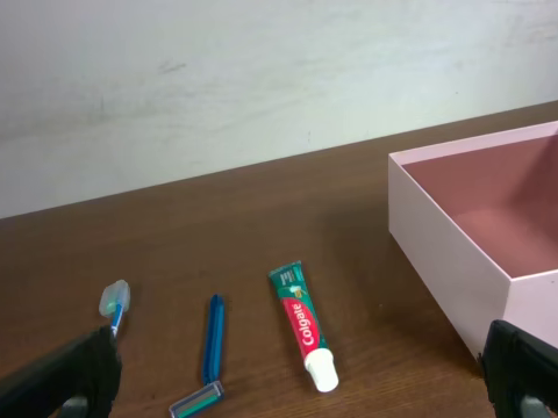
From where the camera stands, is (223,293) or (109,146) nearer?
(223,293)

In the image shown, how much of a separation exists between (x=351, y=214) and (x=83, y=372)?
1.292ft

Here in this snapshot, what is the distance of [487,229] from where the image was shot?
0.384m

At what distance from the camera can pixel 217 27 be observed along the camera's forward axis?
52.1 centimetres

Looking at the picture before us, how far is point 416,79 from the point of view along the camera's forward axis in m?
0.601

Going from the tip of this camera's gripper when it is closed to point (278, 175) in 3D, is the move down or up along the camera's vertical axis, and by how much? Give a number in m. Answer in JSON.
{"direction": "up", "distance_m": 0.084}

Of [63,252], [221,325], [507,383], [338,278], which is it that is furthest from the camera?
[63,252]

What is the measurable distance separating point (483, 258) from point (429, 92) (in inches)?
18.39

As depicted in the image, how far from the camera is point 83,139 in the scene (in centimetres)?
56.7

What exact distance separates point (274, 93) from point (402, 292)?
369mm

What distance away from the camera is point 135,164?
23.50 inches

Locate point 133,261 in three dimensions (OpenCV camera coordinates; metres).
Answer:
(-0.167, 0.061, 0.447)

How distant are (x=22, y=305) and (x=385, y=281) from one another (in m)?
0.374

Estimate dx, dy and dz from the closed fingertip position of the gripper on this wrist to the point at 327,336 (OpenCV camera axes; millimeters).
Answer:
(34, 71, 213)

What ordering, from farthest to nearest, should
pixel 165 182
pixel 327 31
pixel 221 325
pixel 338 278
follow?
pixel 165 182
pixel 327 31
pixel 338 278
pixel 221 325

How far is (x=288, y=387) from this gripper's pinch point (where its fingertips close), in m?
0.204

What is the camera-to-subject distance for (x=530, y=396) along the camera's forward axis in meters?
0.074

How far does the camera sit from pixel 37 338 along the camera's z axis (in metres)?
0.365

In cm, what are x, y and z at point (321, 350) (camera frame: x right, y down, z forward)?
(3.1, 10.2, 27.0)

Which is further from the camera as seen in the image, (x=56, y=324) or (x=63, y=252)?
(x=63, y=252)

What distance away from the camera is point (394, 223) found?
0.388 m

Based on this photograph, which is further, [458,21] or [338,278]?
[458,21]

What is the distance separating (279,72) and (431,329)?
42.1cm

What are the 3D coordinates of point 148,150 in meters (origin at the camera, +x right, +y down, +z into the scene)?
(-0.198, -0.090, 0.589)

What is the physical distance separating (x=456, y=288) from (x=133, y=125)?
1.607 ft

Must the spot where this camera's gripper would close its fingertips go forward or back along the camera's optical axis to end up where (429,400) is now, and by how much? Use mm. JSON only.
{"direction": "forward", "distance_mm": 152}

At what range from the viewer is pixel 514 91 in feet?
2.097
